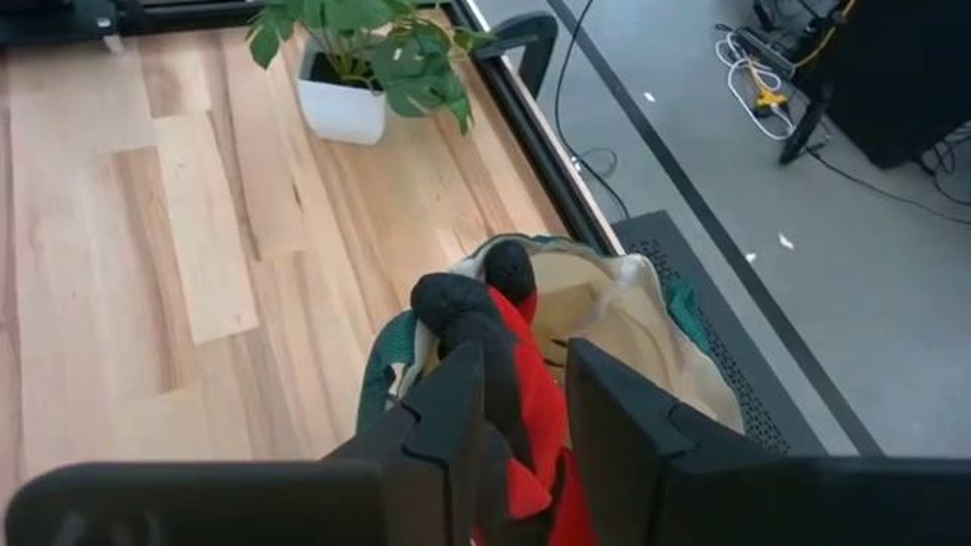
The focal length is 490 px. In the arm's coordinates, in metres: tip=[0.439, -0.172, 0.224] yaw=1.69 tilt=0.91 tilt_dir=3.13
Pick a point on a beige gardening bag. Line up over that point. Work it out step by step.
Beige gardening bag: at (653, 328)
Spot straight below the gripper: (433, 492)
Error right in the picture: about 0.095 m
Error up in the picture: about 0.065 m
Picture right, in the arm's axes = (cos(yaw), sin(yaw)) = (cos(1.69), sin(1.69)) = (-0.119, 0.993)
Picture up, in the arm's axes = (-sin(yaw), cos(yaw)) = (-0.993, -0.119)
Move = error right * picture right + error up * picture up = 0.095 * (-0.119, 0.993) + 0.065 * (-0.993, -0.119) = (-0.076, 0.087) m
New position = tip + move = (0.439, -0.172) + (-0.076, 0.087) = (0.363, -0.085) m
Length of the move = sqrt((-0.076)^2 + 0.087^2) = 0.116 m
Already lined up (within 0.02 m)? 0.116 >= 0.02, so no
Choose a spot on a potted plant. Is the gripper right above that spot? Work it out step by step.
Potted plant: at (372, 61)
Spot straight below the gripper: (433, 492)
Error right in the picture: about -0.066 m
Error up in the picture: about 0.252 m
Picture right, in the arm's axes = (cos(yaw), sin(yaw)) = (cos(1.69), sin(1.69)) = (-0.119, 0.993)
Picture up, in the arm's axes = (-sin(yaw), cos(yaw)) = (-0.993, -0.119)
Move = error right * picture right + error up * picture up = -0.066 * (-0.119, 0.993) + 0.252 * (-0.993, -0.119) = (-0.242, -0.096) m
New position = tip + move = (0.439, -0.172) + (-0.242, -0.096) = (0.197, -0.268) m
Length of the move = sqrt((-0.242)^2 + (-0.096)^2) = 0.260 m
Lined up (within 0.02 m)? 0.260 >= 0.02, so no
